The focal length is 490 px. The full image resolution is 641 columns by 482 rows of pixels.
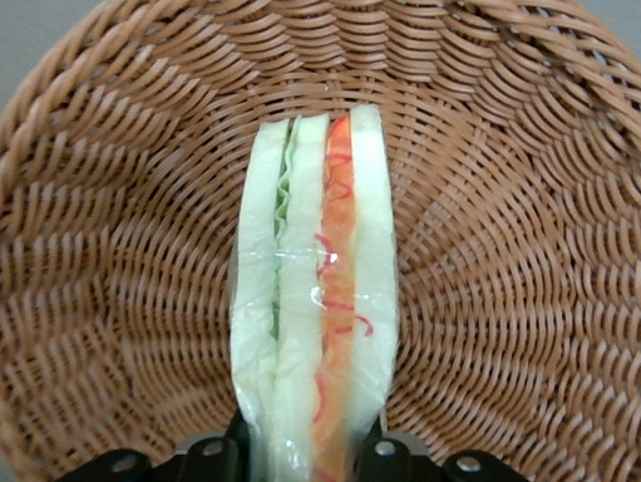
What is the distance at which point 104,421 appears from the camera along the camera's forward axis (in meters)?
0.233

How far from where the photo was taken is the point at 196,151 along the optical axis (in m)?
0.220

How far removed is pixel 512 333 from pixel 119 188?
0.617 ft

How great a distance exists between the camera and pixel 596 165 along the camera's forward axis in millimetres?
180

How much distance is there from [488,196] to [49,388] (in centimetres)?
20.9

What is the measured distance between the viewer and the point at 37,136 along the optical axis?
0.594 ft

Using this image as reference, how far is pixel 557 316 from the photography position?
21.8 centimetres

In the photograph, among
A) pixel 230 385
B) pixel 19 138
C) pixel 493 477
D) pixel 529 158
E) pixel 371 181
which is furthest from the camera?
pixel 230 385

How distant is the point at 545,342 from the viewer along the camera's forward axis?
219 mm

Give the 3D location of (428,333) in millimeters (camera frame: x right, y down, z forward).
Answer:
(50, 43, 223)

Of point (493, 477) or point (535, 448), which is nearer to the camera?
point (493, 477)

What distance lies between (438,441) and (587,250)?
11.5 cm

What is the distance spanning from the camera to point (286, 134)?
0.168 metres

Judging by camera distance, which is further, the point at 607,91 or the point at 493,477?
the point at 607,91

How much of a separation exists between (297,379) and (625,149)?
137 millimetres

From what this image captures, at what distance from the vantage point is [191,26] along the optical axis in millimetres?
176

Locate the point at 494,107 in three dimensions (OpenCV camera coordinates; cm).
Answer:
(7.1, -5.4, 19.5)

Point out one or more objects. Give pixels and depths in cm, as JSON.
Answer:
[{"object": "sandwich", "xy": [315, 323], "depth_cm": 13.5}]
